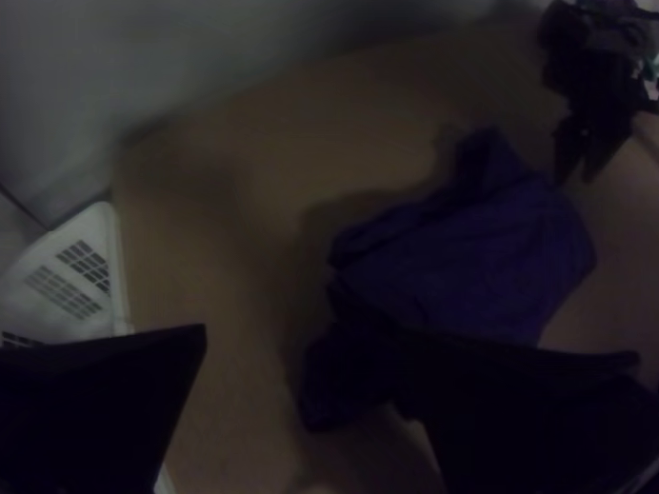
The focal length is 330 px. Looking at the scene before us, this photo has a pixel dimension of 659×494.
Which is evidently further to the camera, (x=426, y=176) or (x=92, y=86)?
(x=92, y=86)

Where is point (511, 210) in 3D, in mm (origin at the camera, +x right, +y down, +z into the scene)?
(191, -38, 305)

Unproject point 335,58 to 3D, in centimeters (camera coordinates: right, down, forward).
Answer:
(1.8, -35.0, 54.0)

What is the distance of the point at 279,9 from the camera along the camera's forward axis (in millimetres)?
525

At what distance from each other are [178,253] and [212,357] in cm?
14.3

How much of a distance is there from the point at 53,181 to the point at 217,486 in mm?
770

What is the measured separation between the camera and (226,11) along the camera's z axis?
0.49 m

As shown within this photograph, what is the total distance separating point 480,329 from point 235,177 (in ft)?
1.15

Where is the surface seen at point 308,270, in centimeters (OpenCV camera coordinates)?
(-2.3, 2.6, 35.2)

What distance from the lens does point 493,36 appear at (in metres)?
0.55

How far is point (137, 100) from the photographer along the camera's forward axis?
554 mm

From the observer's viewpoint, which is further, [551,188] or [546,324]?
[551,188]

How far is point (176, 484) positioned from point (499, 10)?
3.987 feet

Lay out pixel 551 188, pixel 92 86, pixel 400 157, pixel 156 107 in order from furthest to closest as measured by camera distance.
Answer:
1. pixel 156 107
2. pixel 92 86
3. pixel 400 157
4. pixel 551 188

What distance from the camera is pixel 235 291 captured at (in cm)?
35.0

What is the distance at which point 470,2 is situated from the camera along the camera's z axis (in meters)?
0.63

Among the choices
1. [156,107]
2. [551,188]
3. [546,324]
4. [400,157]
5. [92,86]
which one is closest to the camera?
[546,324]

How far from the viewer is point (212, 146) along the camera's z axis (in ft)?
1.52

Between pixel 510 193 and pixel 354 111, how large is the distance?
0.26 meters

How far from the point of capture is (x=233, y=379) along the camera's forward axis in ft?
1.00

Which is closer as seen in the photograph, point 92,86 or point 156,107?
point 92,86

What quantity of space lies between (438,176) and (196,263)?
31.6 centimetres

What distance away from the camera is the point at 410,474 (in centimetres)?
24.5
